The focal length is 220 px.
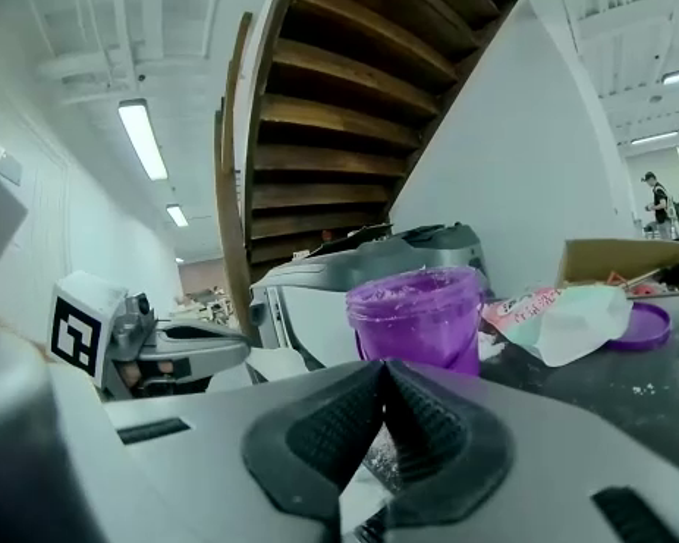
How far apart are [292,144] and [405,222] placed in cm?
112.2

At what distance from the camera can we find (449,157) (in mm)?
1336

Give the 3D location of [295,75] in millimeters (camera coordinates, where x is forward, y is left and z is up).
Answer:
(839, 258, 911)

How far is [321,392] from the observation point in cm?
7.3

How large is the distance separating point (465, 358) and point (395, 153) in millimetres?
1747

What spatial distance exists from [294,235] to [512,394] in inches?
74.39

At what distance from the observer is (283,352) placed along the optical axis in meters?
0.25

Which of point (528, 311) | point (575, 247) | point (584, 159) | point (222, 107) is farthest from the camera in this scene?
point (222, 107)

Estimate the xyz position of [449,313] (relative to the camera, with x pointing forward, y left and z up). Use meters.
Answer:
(0.194, -0.104, -0.042)

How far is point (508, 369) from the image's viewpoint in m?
0.25

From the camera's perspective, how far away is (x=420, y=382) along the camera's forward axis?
7.7 cm

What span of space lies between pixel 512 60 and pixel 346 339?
1805 mm

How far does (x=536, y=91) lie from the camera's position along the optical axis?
2.339ft

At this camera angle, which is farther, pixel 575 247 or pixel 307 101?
pixel 307 101

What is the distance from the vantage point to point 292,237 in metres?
1.86

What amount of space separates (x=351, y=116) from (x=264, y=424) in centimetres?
148.5

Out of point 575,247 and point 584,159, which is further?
point 584,159

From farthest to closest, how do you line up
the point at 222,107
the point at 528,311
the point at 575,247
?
the point at 222,107 → the point at 575,247 → the point at 528,311

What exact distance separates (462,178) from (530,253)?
69.5 cm

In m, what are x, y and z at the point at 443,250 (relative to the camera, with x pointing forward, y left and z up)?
(1.035, -0.528, 0.105)

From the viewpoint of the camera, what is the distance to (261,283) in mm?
852

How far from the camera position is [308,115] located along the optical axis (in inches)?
41.21

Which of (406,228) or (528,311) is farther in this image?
(406,228)
